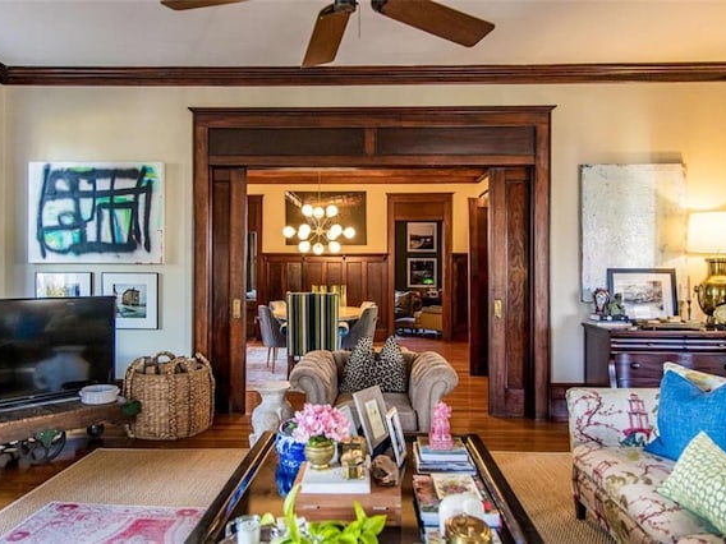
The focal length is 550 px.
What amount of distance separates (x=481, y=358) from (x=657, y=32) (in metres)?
3.84

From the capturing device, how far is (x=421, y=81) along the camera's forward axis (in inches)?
181

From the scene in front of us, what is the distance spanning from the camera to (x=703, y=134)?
4.58 meters

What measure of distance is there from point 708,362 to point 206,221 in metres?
4.02

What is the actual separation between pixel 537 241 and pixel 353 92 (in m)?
2.00

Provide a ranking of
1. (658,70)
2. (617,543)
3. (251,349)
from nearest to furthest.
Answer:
1. (617,543)
2. (658,70)
3. (251,349)

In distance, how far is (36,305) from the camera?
12.2 feet

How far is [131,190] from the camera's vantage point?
4565 millimetres

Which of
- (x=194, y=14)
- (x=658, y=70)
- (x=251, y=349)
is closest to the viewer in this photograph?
(x=194, y=14)

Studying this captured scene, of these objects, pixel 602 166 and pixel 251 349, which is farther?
pixel 251 349

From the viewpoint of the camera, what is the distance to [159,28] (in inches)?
150

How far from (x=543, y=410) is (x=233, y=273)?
9.42ft

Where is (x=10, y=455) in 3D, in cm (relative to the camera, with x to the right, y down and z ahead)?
(-234, 122, 357)

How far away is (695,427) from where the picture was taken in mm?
2209

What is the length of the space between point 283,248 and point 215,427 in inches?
224

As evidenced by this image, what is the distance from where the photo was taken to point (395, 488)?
1.87 m

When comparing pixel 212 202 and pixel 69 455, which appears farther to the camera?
pixel 212 202

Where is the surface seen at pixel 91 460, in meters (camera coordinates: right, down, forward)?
(-1.78, 1.24, 3.54)

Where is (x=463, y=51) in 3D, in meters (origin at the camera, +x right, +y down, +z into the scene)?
(0.77, -1.70, 4.23)

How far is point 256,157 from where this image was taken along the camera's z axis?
4614 mm

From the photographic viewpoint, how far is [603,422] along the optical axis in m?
2.63

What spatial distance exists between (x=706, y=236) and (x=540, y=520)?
2.69 m

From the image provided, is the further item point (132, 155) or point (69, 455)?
point (132, 155)
